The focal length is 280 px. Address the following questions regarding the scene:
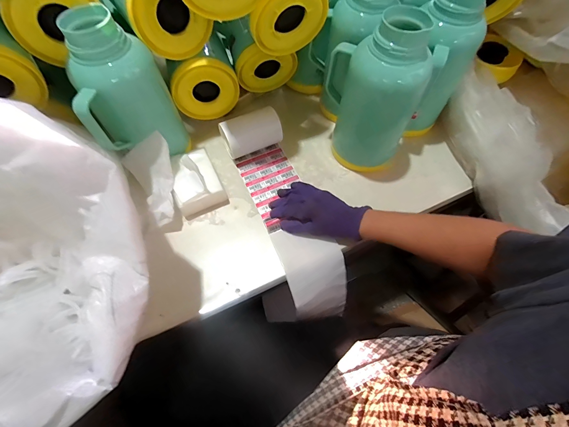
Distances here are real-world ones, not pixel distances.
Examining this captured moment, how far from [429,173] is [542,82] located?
0.358 metres

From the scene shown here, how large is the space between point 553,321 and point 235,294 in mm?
381

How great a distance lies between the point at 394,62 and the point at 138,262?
0.436m

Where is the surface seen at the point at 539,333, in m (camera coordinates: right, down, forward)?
(0.177, 0.083, 0.192)

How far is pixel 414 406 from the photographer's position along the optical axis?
24.6 cm

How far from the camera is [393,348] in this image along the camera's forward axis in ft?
1.306

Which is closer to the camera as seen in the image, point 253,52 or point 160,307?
point 160,307

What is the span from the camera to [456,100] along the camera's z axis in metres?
0.557

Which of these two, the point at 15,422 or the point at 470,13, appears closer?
the point at 15,422

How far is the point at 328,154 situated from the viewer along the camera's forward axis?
59.7cm

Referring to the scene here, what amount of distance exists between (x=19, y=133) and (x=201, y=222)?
0.300 metres

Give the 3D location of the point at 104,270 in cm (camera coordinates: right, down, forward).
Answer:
(-19.4, 6.1, 29.9)

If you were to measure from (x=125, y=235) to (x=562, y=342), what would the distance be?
378 millimetres

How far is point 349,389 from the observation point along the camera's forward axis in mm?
379

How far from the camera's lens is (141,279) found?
0.312 meters

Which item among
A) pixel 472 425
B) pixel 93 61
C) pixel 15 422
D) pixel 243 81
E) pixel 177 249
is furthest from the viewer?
pixel 243 81

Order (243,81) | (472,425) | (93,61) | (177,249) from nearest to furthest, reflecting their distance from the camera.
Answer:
(472,425) < (93,61) < (177,249) < (243,81)

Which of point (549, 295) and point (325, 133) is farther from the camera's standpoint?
point (325, 133)

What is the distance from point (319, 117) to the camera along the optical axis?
0.646m

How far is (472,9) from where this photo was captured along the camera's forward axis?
0.432m

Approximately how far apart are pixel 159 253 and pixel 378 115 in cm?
45.1

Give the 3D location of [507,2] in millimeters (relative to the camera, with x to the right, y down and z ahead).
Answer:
(397, -376, 496)

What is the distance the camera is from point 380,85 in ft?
1.451
